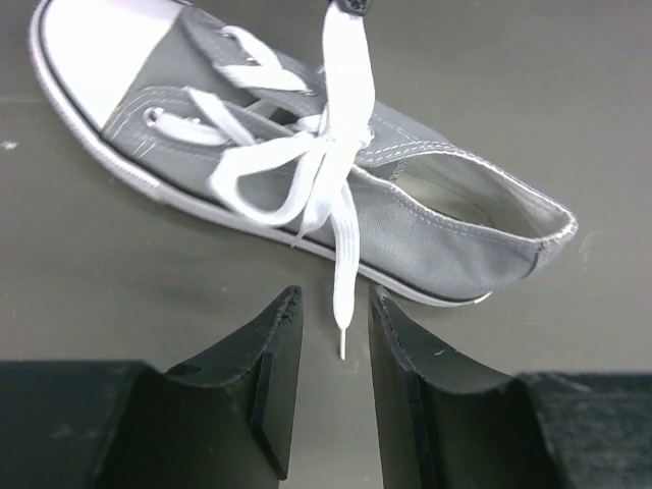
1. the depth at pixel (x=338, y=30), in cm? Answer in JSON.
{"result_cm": 15.9}
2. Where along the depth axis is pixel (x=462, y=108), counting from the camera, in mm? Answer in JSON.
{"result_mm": 247}
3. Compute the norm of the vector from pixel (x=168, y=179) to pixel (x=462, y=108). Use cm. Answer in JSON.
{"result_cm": 17.8}
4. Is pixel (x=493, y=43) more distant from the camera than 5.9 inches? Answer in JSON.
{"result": true}
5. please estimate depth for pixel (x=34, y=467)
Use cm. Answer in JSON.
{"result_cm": 2.9}
